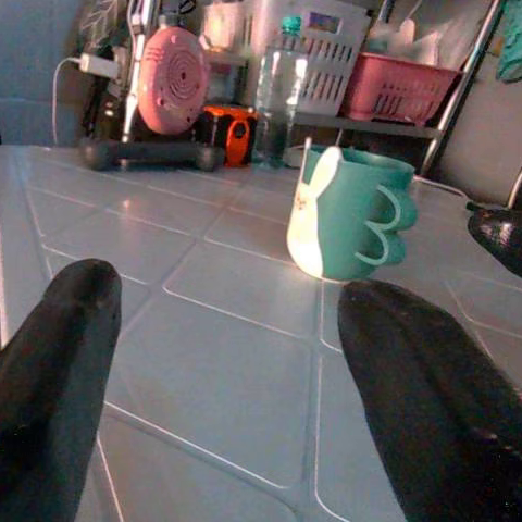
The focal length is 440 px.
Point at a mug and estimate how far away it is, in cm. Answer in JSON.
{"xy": [347, 214], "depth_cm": 31.3}
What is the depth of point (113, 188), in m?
0.509
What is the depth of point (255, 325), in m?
0.277
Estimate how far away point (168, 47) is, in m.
0.623
